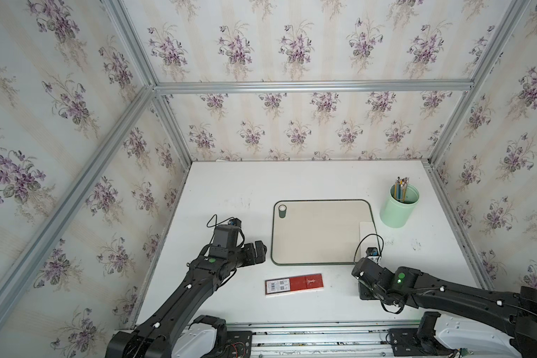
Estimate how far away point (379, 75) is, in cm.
98.0
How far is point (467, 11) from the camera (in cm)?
81.1
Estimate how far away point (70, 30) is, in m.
0.64
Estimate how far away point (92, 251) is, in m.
0.71
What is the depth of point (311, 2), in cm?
80.0
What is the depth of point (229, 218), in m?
0.82
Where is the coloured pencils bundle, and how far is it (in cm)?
(400, 184), 90.7 cm
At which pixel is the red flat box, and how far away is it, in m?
(300, 284), 0.848 m
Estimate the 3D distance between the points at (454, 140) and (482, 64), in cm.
32.3
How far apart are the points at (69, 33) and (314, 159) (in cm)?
93.0
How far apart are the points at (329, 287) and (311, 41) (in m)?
0.83
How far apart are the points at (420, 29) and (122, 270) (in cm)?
124.4
